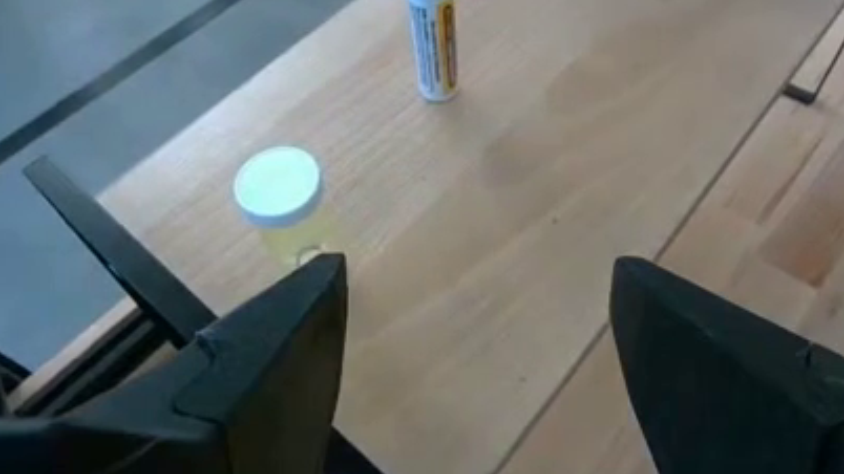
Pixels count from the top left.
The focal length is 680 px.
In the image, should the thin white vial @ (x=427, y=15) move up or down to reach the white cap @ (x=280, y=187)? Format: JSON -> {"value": "down"}
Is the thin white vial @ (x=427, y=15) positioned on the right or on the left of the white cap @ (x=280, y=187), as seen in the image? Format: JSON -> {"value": "right"}
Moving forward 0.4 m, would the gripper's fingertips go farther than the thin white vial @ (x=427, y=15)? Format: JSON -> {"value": true}
